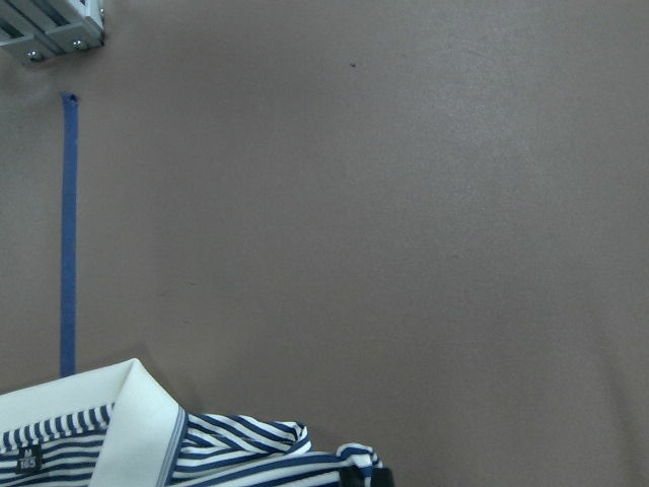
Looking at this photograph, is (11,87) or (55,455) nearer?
(55,455)

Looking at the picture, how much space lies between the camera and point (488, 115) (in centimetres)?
26.0

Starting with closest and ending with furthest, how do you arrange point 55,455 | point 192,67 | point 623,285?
point 623,285 < point 55,455 < point 192,67

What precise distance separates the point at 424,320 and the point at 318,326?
0.06m

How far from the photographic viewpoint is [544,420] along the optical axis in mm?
223

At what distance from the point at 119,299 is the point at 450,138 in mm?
210

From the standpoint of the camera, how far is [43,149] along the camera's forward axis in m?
0.30

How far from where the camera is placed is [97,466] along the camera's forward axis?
9.60 inches

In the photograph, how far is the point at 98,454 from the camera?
249 mm

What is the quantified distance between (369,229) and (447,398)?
9.5 cm

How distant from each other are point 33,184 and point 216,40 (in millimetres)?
148

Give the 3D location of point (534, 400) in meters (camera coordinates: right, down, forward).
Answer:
(0.101, 0.076, 0.226)

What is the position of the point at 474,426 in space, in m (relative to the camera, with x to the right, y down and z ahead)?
(0.072, 0.090, 0.227)

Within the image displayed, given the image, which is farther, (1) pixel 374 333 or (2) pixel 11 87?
(2) pixel 11 87

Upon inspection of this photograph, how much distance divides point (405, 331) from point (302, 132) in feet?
0.42

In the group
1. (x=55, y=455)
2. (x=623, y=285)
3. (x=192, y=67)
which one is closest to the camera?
(x=623, y=285)

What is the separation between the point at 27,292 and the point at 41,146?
0.10 m

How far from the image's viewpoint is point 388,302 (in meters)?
0.25

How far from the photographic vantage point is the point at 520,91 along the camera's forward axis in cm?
25.9

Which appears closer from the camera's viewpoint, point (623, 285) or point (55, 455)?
point (623, 285)

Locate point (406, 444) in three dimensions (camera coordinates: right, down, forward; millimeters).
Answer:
(39, 100, 230)

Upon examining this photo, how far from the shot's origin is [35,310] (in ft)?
0.91

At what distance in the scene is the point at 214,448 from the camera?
0.784 feet
